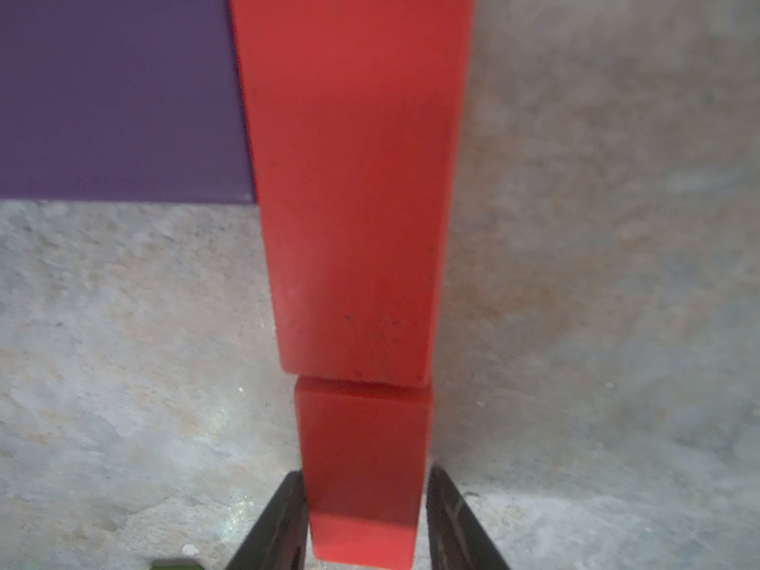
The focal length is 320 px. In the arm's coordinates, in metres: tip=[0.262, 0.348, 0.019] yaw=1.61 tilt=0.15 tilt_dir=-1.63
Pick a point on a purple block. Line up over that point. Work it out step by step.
Purple block: pixel (80, 98)
Where the gripper would land: (368, 481)
Gap right in the picture ~ -0.040 m
Gap up in the picture ~ 0.091 m
Picture right, in the arm's axes = (cos(yaw), sin(yaw)) = (cos(1.61), sin(1.61)) = (-0.039, 0.999)
Picture up, in the arm's axes = (-sin(yaw), cos(yaw)) = (-0.999, -0.039)
Move = gap right * picture right + gap up * picture up = -0.040 * (-0.039, 0.999) + 0.091 * (-0.999, -0.039) = (-0.089, -0.044) m
Goal = tip + move = (0.262, 0.348) + (-0.089, -0.044) = (0.173, 0.304) m
Distance to move = sqrt((-0.089)**2 + (-0.044)**2) = 0.099 m
Lined up already (within 0.02 m)? 0.099 >= 0.02, so no
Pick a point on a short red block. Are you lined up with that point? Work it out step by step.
Short red block: pixel (363, 428)
Where the gripper would land: (368, 481)
Gap right in the picture ~ 0.001 m
Gap up in the picture ~ 0.032 m
Picture right, in the arm's axes = (cos(yaw), sin(yaw)) = (cos(1.61), sin(1.61)) = (-0.039, 0.999)
Picture up, in the arm's axes = (-sin(yaw), cos(yaw)) = (-0.999, -0.039)
Move = gap right * picture right + gap up * picture up = 0.001 * (-0.039, 0.999) + 0.032 * (-0.999, -0.039) = (-0.032, 0.000) m
Goal = tip + move = (0.262, 0.348) + (-0.032, 0.000) = (0.230, 0.348) m
Distance to move = sqrt((-0.032)**2 + 0.000**2) = 0.032 m
Lined up (within 0.02 m)? 0.032 >= 0.02, so no
